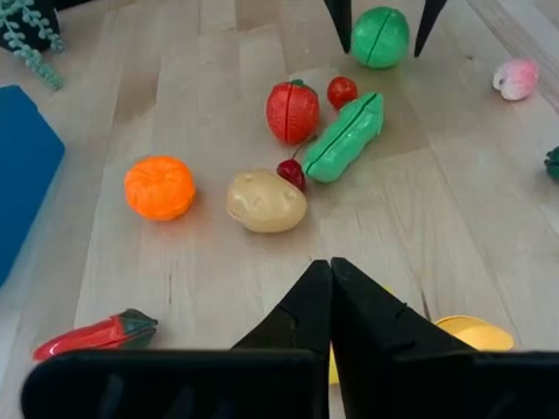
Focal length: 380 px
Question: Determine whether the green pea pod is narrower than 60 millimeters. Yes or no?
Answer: Yes.

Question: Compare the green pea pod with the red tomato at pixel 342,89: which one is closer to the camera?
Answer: green pea pod

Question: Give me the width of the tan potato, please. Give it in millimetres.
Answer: 53

